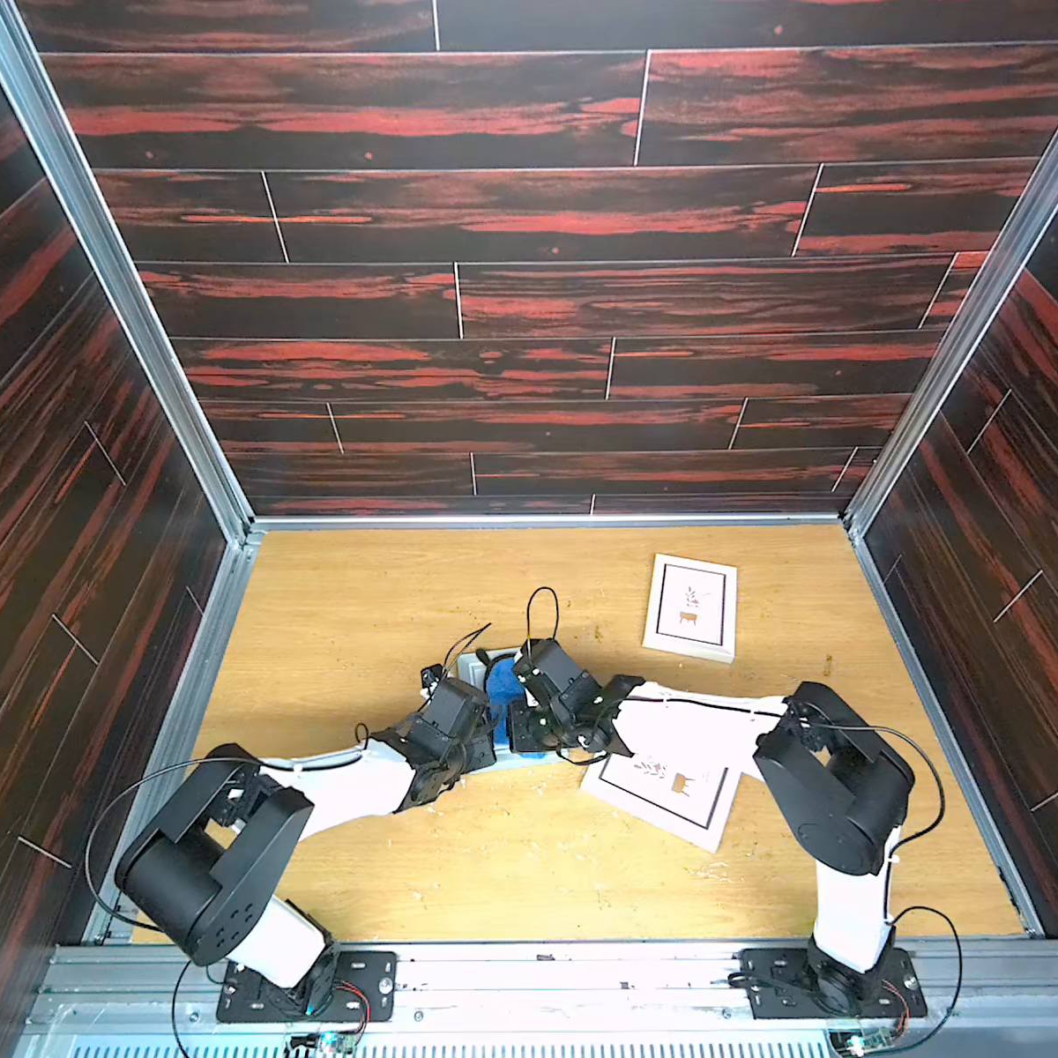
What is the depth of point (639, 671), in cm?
104.1
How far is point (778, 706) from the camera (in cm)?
54.5
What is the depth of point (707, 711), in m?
0.588
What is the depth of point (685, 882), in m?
0.835
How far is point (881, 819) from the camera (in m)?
0.499
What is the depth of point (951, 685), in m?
0.999
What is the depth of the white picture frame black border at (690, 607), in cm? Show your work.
Real size ≈ 14.7 cm
Endpoints: (646, 602), (735, 612)
Apparent size = √((735 - 646)² + (612 - 602)²) = 90 px
Focal length ≈ 650 px
Depth = focal length × real size / apparent size = 650 × 14.7 / 90 = 106.2 cm
